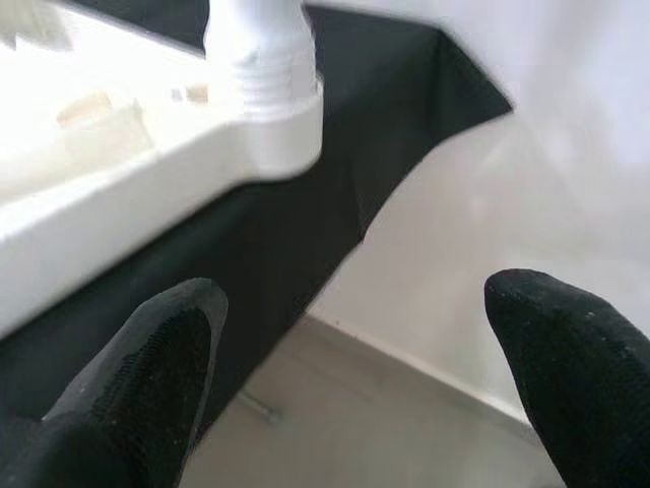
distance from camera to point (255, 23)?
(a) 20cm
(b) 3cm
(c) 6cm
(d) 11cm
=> a
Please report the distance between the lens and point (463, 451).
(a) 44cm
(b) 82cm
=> b
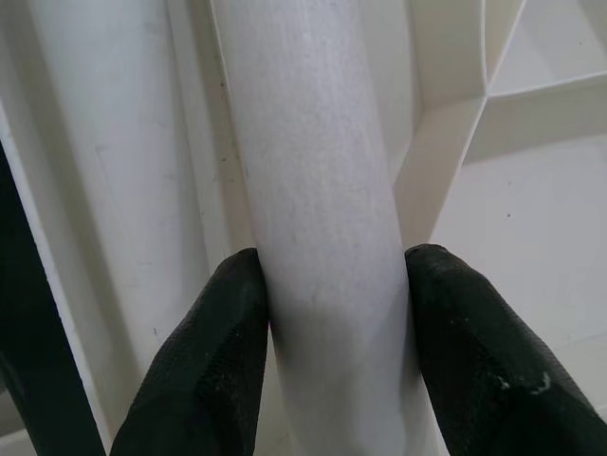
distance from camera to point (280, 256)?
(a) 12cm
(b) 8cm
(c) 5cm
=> b
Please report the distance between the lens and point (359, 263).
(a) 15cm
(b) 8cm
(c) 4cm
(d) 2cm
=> b
